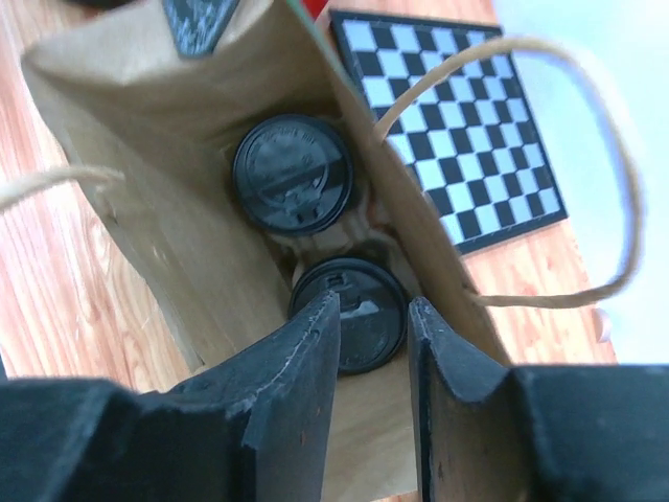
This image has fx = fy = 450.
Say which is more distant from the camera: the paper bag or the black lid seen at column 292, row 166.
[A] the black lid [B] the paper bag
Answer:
A
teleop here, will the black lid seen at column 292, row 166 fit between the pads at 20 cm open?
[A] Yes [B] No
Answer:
A
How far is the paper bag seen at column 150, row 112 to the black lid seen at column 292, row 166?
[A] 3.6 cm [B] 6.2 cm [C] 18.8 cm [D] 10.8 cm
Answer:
D
